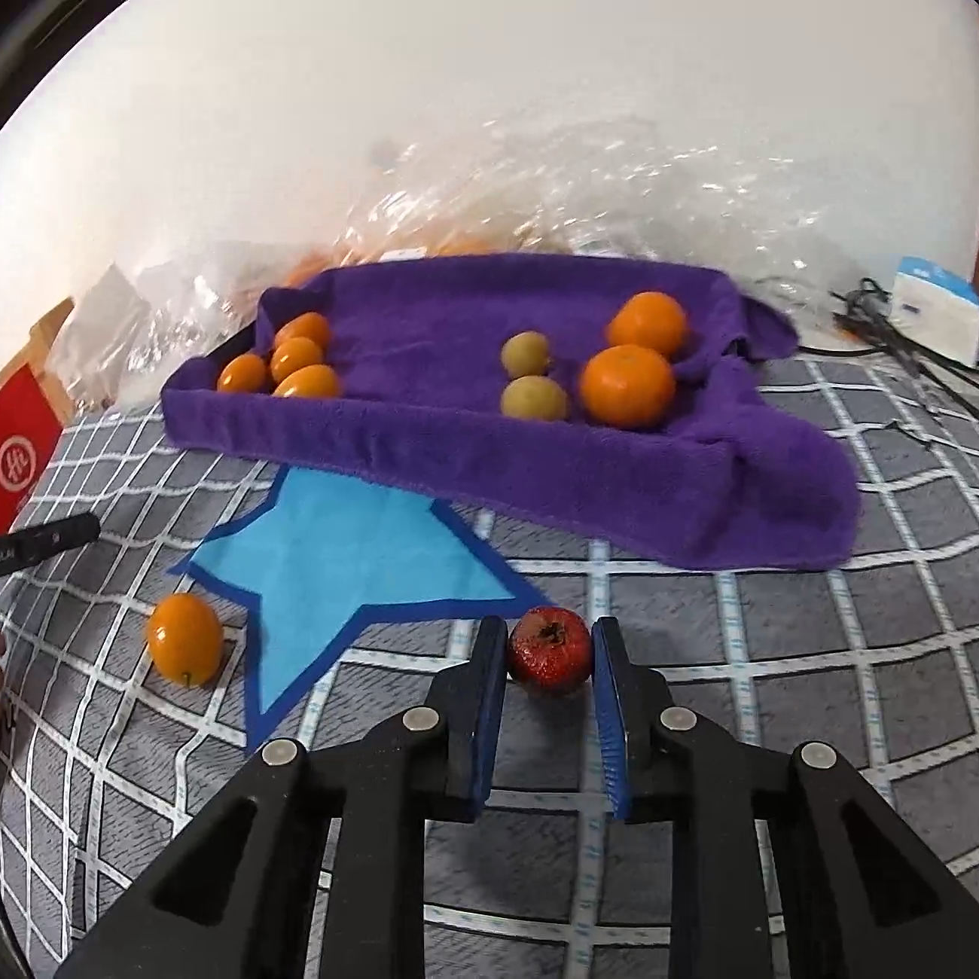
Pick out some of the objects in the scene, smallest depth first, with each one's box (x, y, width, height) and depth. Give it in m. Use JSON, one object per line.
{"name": "small orange oval fruit", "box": [145, 593, 78, 93], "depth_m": 0.116}
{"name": "purple towel", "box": [163, 255, 696, 314], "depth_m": 0.138}
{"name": "green round fruit", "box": [500, 376, 69, 45], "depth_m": 0.181}
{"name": "small orange oval fruit", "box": [579, 344, 97, 85], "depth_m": 0.183}
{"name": "small orange oval fruit", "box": [274, 364, 69, 34], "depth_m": 0.203}
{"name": "small orange oval fruit", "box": [606, 291, 82, 68], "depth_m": 0.209}
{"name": "green round fruit", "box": [501, 331, 49, 48], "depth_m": 0.218}
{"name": "small orange oval fruit", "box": [216, 352, 52, 41], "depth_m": 0.233}
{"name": "small orange oval fruit", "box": [270, 336, 53, 48], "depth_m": 0.234}
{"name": "small orange oval fruit", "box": [273, 312, 58, 38], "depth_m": 0.261}
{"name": "clear plastic bag", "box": [331, 118, 530, 201], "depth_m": 0.328}

